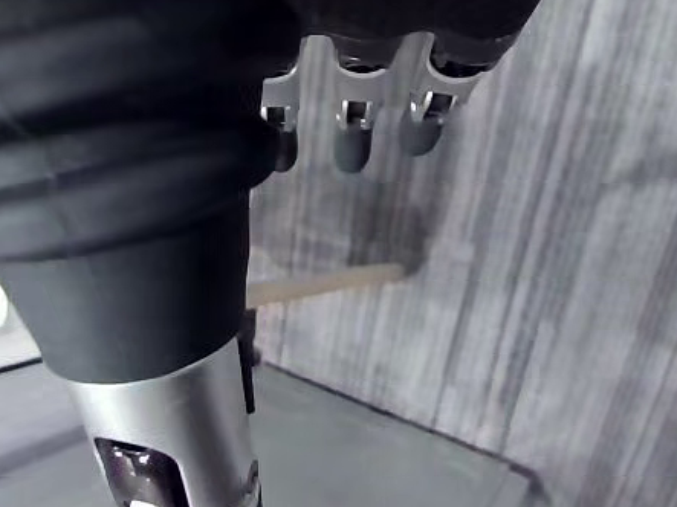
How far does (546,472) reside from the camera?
0.633 m

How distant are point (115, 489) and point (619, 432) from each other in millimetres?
664

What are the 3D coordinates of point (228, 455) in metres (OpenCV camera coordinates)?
(-0.017, 0.031, 0.069)

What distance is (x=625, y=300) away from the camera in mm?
575

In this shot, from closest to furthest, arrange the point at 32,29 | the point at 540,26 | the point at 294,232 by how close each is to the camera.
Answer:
the point at 32,29
the point at 540,26
the point at 294,232

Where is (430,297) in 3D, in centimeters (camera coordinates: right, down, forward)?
(12.7, 6.2, 68.1)

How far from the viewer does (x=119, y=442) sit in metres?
0.061

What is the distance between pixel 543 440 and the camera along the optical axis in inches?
24.83

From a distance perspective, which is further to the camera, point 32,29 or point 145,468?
point 145,468

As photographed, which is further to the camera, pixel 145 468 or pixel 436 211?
pixel 436 211

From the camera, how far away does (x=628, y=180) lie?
55.9 cm

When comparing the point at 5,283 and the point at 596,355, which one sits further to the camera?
the point at 596,355

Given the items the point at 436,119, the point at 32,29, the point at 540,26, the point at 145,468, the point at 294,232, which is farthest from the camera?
the point at 294,232

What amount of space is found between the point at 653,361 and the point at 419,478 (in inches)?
11.87

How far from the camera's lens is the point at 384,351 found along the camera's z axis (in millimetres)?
726

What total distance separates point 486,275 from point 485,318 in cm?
5.8

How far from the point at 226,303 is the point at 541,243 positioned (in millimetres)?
602

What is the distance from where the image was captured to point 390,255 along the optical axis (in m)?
0.701

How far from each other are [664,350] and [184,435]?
63.3cm

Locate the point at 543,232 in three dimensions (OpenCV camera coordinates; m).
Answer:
(0.244, -0.024, 0.604)

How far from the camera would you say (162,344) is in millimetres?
58

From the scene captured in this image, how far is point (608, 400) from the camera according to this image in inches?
23.35

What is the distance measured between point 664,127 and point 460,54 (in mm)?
522
